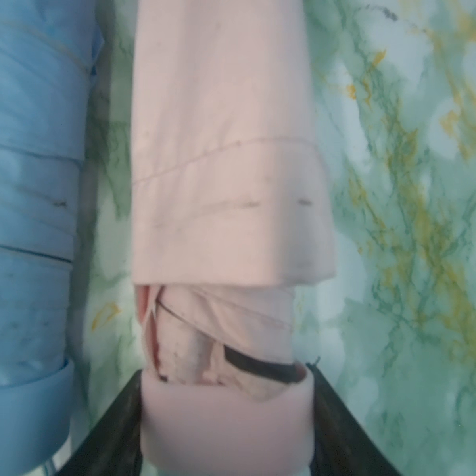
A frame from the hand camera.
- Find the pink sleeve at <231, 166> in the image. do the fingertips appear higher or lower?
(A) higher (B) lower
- B
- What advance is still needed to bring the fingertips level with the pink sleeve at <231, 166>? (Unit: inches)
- 0.2 inches
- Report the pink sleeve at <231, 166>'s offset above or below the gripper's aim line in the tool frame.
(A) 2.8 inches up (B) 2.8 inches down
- A
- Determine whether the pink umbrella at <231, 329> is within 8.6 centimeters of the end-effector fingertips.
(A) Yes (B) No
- A
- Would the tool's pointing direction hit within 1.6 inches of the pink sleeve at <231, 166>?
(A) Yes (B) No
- B
